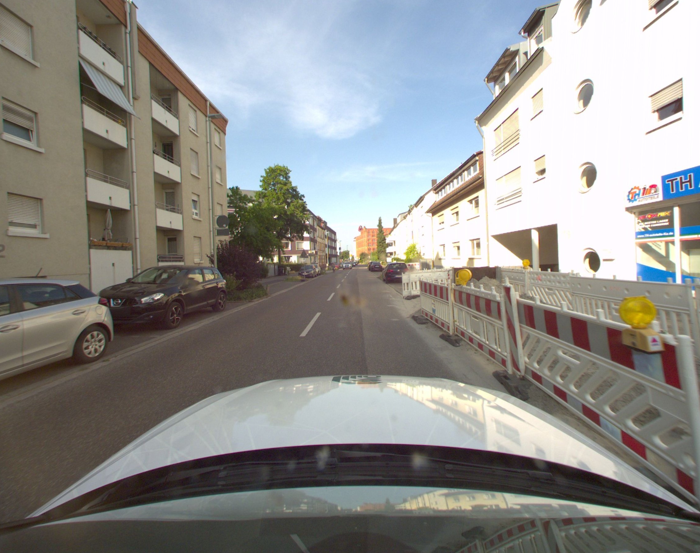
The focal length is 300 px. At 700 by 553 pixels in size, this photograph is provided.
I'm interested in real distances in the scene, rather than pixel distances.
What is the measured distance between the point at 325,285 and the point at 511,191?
41.2 ft

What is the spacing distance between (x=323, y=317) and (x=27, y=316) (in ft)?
18.7

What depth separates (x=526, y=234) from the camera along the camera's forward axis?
1757cm

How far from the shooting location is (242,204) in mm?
34216

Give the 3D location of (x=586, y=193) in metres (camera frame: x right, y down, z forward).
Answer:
(7.93, -2.74, 9.82)

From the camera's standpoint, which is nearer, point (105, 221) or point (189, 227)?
point (105, 221)

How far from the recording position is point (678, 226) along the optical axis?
27.8 feet

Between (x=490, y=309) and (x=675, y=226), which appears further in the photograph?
(x=675, y=226)

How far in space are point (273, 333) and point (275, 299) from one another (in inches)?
283

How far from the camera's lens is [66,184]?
414 inches

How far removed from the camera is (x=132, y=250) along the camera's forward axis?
13691 millimetres

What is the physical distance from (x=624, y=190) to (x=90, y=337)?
13.0 meters

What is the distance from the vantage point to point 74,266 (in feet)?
35.6

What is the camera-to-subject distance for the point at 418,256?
40.7m

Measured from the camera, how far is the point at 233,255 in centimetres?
1433

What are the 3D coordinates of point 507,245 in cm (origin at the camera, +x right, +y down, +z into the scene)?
(931, -181, 1748)

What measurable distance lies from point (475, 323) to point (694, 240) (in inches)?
351

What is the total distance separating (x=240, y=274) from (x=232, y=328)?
6.97 meters

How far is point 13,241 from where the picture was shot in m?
8.93

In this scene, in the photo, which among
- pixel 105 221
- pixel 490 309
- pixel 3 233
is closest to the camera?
pixel 490 309

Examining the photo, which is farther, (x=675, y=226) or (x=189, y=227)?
(x=189, y=227)

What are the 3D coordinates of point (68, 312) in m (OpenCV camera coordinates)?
(-4.44, 0.55, 4.80)

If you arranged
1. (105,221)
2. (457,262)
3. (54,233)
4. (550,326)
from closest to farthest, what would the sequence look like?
(550,326) < (54,233) < (105,221) < (457,262)
